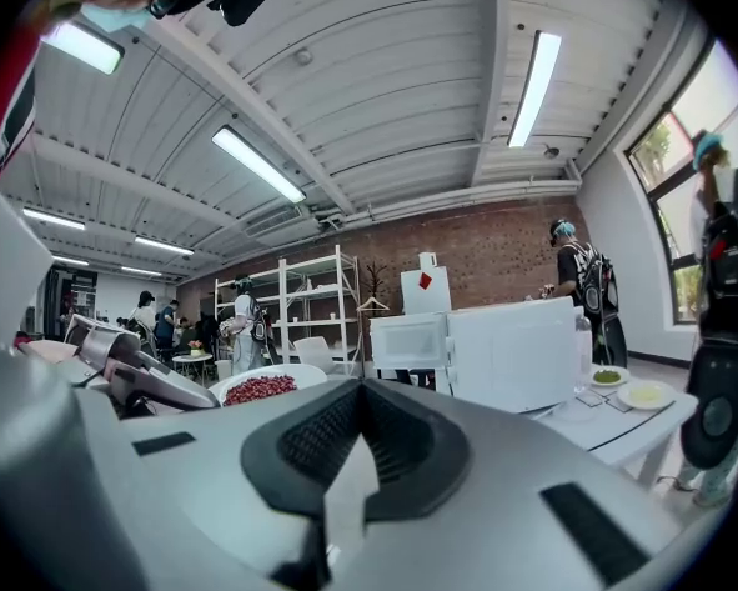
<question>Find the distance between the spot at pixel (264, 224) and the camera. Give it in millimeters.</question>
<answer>Depth: 2733 mm.</answer>
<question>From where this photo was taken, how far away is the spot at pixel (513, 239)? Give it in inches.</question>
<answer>I'd estimate 83.7 in.</answer>
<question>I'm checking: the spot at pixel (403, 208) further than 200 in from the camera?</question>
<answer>No.</answer>
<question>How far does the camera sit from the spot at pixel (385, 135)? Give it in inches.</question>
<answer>That's 61.0 in.</answer>
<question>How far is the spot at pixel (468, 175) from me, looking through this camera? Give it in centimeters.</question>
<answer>Approximately 210.1 cm.</answer>
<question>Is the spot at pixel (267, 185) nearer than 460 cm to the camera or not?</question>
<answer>Yes.</answer>
